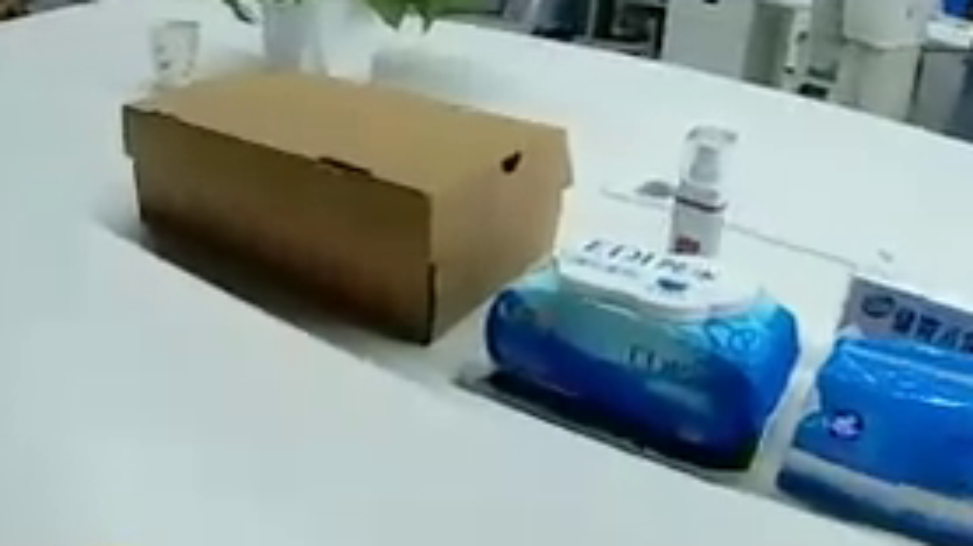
Q1. Length of the wipes pack at [645, 341] (longest side)?
A1. Around 138 millimetres long.

Q2. need width of the wipes pack at [645, 341]
A2. 94 millimetres, roughly.

Q3. depth of the small bottle at [698, 201]
A3. Somewhere near 422 millimetres.

Q4. How far apart, point to point, are the wipes pack at [645, 341] and the box at [386, 201]?
A4. Somewhere around 153 millimetres.

